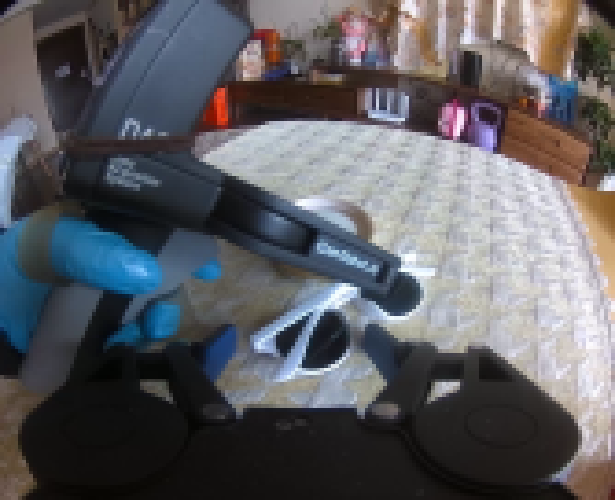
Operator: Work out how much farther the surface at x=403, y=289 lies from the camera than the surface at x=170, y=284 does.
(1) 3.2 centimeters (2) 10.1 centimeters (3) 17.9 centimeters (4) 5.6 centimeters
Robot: 4
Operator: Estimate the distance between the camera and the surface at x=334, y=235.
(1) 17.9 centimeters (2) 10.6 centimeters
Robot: 2
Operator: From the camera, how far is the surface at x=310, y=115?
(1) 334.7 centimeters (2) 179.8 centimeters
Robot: 2
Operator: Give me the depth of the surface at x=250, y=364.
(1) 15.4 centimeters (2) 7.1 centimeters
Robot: 1
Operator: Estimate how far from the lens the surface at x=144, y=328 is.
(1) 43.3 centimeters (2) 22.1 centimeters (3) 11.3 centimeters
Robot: 3
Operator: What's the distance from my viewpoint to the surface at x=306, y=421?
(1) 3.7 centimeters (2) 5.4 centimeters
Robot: 2
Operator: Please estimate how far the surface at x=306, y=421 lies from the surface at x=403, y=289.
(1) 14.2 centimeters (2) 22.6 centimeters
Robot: 1
